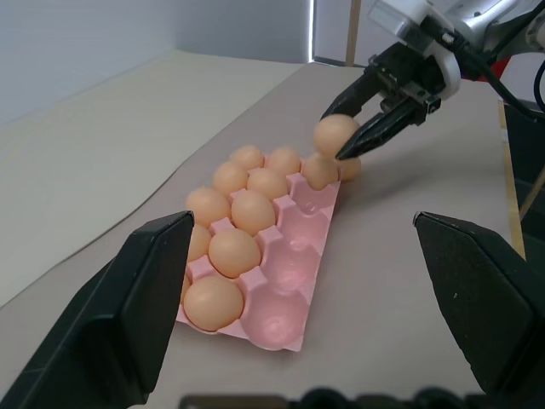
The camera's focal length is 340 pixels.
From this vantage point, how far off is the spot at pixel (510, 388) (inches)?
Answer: 2.6 in
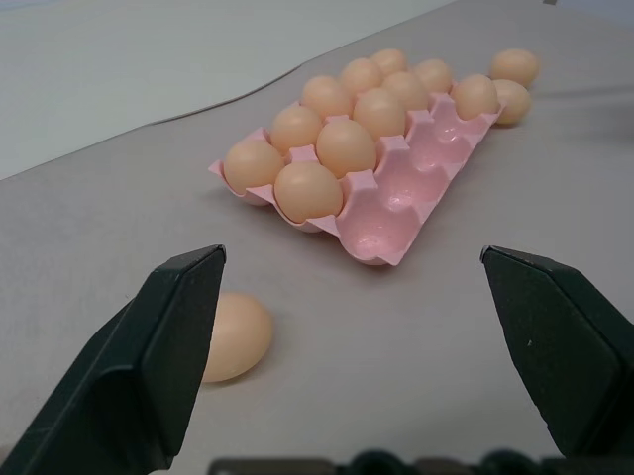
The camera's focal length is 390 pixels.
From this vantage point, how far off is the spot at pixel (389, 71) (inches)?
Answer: 13.7 in
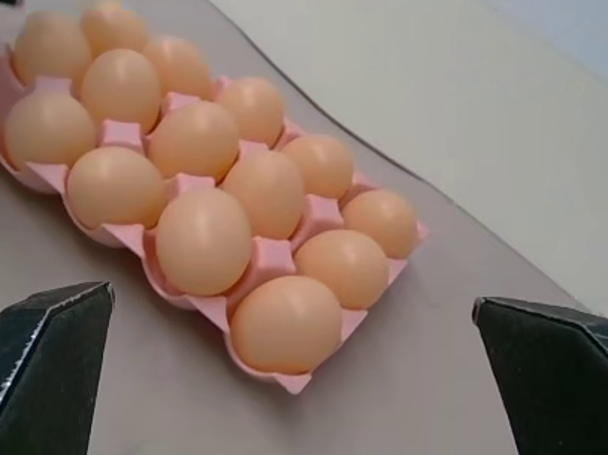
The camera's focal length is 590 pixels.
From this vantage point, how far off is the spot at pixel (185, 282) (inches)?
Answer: 8.9 in
